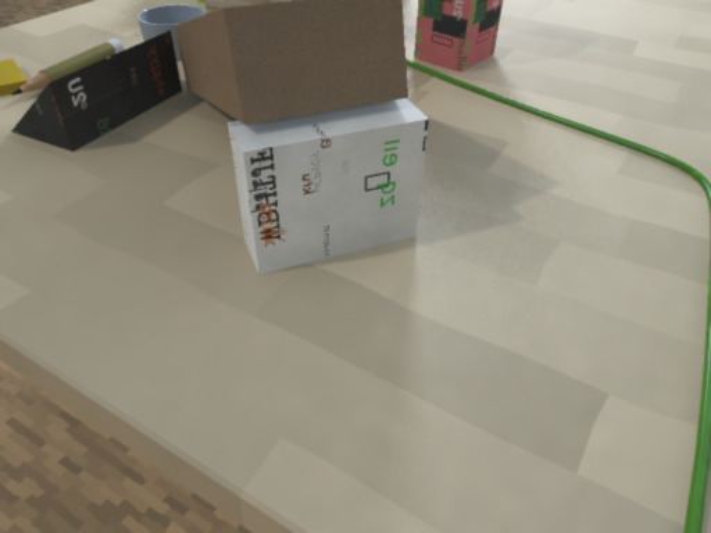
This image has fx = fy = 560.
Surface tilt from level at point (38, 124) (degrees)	90
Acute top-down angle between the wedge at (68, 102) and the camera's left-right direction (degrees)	64
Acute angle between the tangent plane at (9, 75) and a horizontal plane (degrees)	0
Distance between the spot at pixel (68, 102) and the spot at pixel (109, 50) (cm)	16
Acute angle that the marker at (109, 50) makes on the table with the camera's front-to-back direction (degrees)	23
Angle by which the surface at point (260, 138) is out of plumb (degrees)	90
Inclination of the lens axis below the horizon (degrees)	41
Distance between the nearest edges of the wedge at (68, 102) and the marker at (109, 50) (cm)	3
